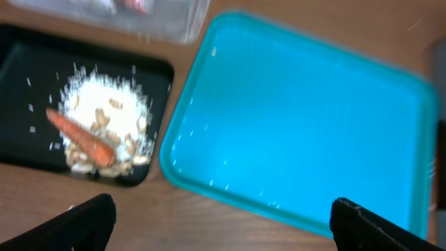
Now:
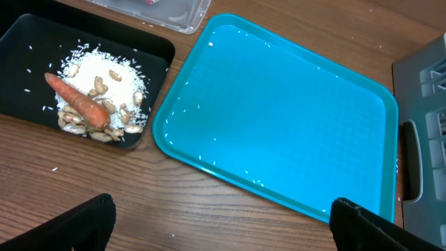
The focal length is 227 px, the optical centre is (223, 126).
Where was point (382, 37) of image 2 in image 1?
[417, 12]
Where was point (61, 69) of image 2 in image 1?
[62, 103]
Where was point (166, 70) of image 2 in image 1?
[168, 90]
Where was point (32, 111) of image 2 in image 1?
[39, 153]
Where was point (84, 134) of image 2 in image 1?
[93, 171]
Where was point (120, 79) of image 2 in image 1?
[121, 106]
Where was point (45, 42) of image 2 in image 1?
[42, 75]
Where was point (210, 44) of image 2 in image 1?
[213, 53]
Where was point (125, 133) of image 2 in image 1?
[132, 166]
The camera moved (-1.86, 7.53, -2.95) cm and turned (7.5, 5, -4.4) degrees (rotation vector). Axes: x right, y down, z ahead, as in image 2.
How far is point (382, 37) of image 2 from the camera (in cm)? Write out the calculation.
Match in image 1: (417, 12)
Lens distortion: small
With the camera's turn undone = (417, 12) rotated by (-7.5, -5, 4.4) degrees = (383, 66)
Shift in y = 66 − 37 = 29 px
Pixels from centre = 66 − 126 = -60 px
Depth = (focal length × move down − pixels from centre × move ahead) / shift = (227 × 7.53 − (-60) × (-2.95)) / 29 = (1709.31 − 177) / 29 = 1532.31 / 29 = 52.8 cm
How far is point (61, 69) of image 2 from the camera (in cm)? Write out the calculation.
Match in image 1: (62, 103)
Lens distortion: small
With the camera's turn undone = (62, 103) rotated by (-7.5, -5, 4.4) degrees = (33, 118)
Shift in y = 118 − 69 = 49 px
Pixels from centre = 118 − 126 = -8 px
Depth = (focal length × move down − pixels from centre × move ahead) / shift = (227 × 7.53 − (-8) × (-2.95)) / 49 = (1709.31 − 23.6) / 49 = 1685.71 / 49 = 34.4 cm
